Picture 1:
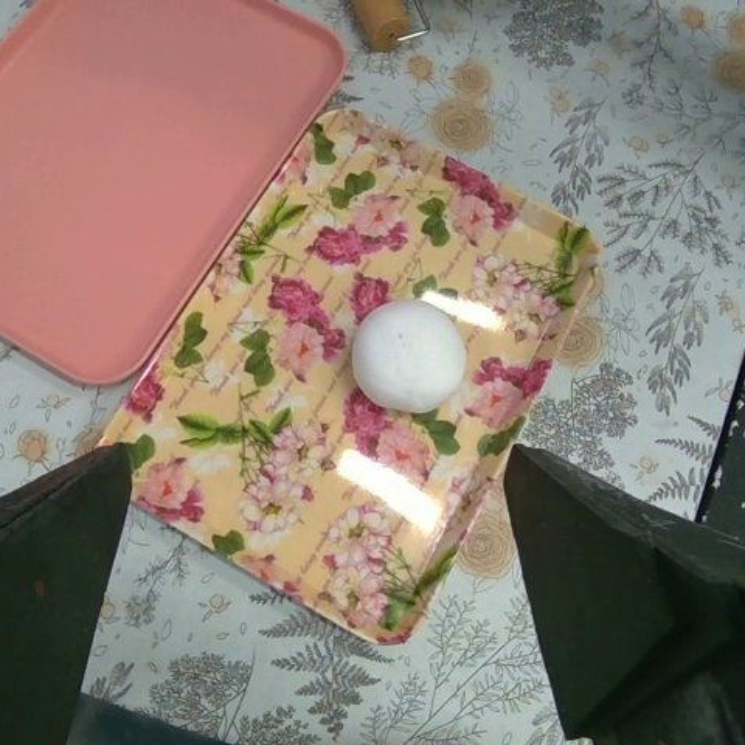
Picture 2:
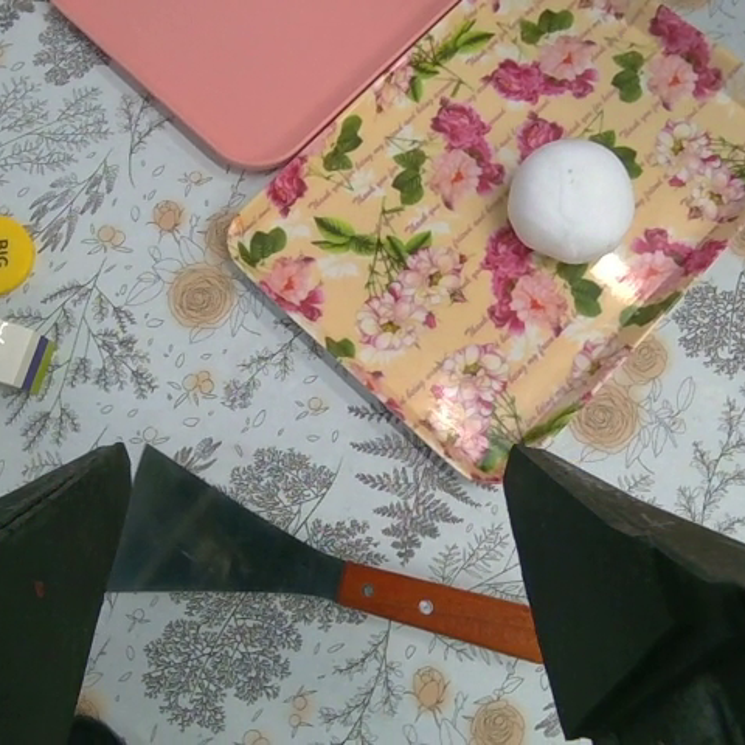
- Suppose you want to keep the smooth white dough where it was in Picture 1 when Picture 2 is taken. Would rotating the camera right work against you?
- no
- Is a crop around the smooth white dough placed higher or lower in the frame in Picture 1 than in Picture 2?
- lower
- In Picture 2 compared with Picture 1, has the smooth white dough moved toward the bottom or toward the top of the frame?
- toward the top
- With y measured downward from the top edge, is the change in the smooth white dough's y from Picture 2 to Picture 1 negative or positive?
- positive
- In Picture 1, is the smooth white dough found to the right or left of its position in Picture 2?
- left
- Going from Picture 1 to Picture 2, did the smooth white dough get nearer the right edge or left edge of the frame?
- right edge
